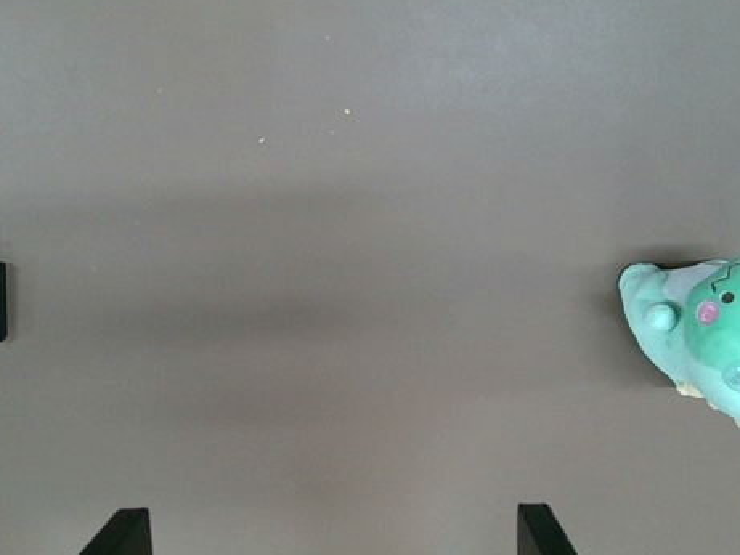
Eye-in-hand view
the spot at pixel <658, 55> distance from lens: 0.522 metres
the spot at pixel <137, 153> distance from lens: 0.563 metres
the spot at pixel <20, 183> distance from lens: 0.576 metres
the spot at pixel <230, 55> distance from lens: 0.538 metres
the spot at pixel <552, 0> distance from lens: 0.515 metres
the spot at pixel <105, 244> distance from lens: 0.587 metres
